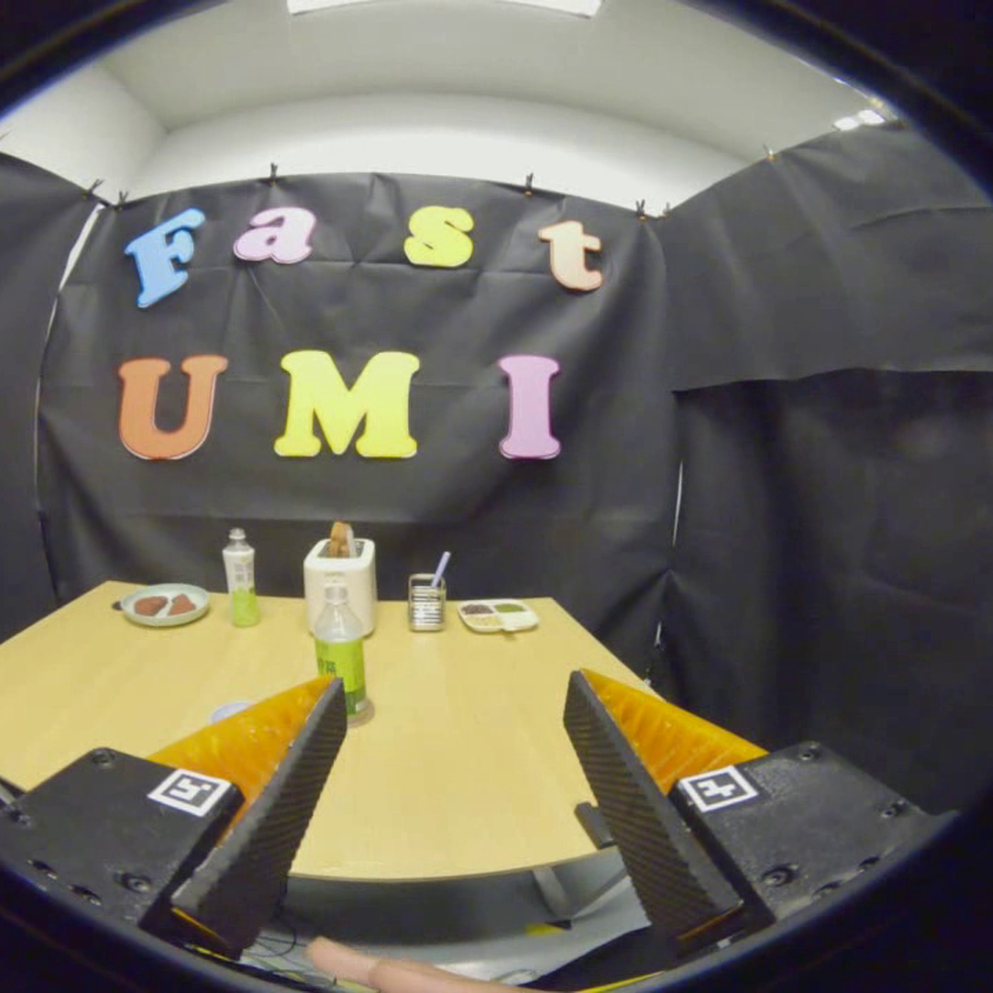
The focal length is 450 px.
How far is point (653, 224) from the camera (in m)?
1.024
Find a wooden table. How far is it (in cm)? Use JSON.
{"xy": [459, 786], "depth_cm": 38.9}
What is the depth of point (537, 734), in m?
0.495
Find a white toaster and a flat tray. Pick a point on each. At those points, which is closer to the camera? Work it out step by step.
White toaster: pixel (339, 577), depth ≈ 75.1 cm
Flat tray: pixel (498, 615), depth ≈ 89.3 cm
Depths: 75.1 < 89.3
Answer: white toaster
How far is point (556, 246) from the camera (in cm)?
104.2
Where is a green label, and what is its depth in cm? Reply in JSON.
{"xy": [339, 651], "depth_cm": 51.5}
